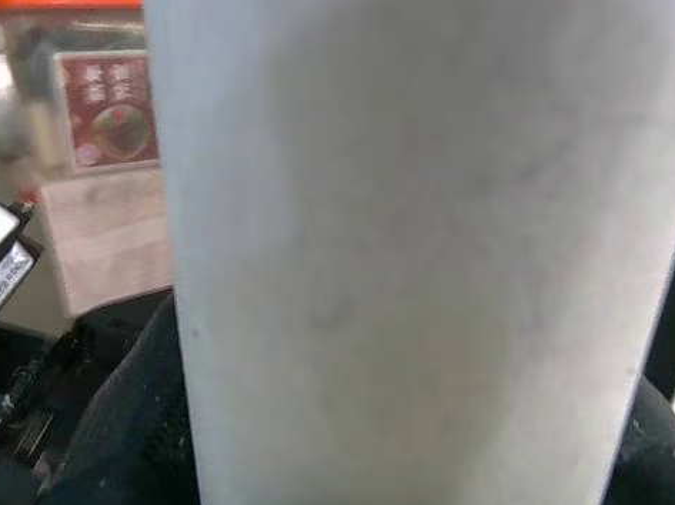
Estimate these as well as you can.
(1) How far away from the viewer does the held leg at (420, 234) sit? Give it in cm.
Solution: It's roughly 4.6cm from the lens.
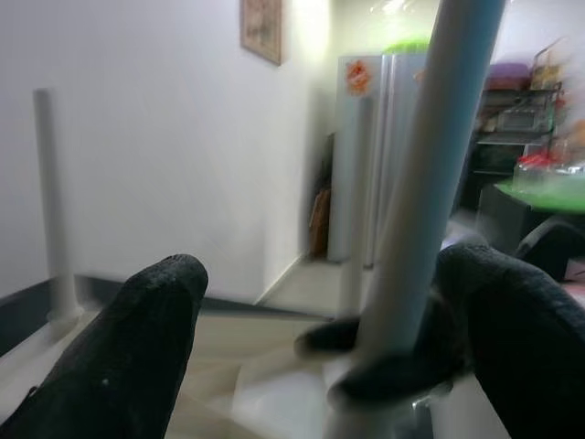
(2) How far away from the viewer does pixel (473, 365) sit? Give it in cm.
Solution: It's roughly 8.1cm from the lens.
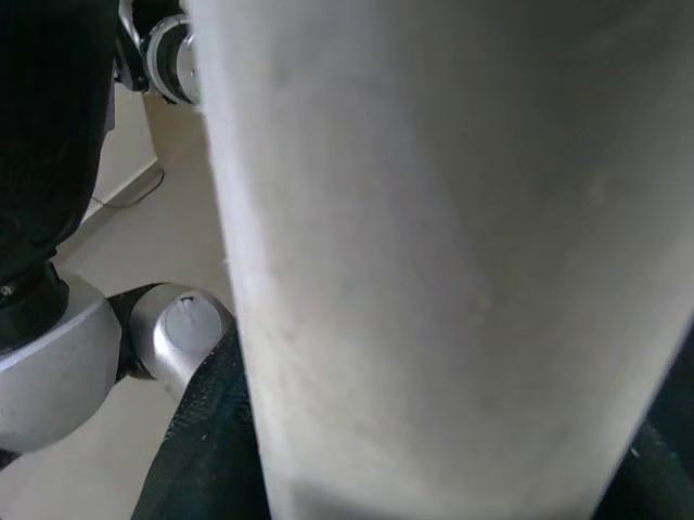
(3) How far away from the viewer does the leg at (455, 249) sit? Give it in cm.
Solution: It's roughly 4.5cm from the lens.
